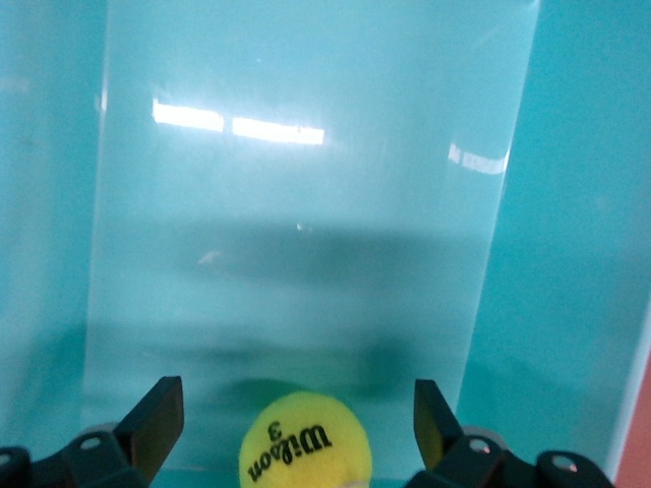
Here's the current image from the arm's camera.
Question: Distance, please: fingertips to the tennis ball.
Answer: The gap is 2.2 centimeters.

